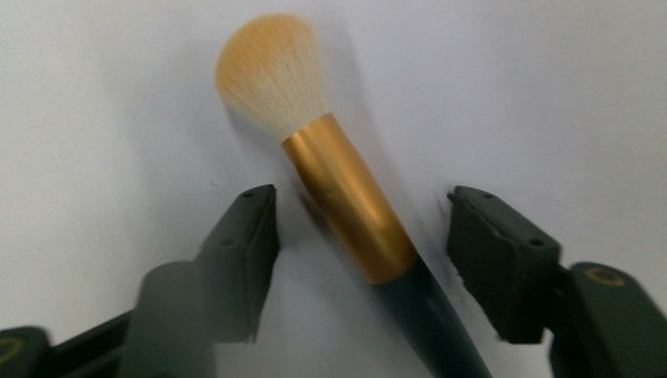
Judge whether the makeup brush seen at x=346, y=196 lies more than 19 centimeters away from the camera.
No
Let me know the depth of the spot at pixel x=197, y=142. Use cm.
10.6 centimeters
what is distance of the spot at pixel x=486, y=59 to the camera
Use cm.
10.1 centimeters
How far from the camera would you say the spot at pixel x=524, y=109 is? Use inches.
4.0 inches
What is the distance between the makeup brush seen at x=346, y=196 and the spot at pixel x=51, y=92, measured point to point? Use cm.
9.8 centimeters
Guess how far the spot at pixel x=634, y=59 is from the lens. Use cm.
10.0 centimeters
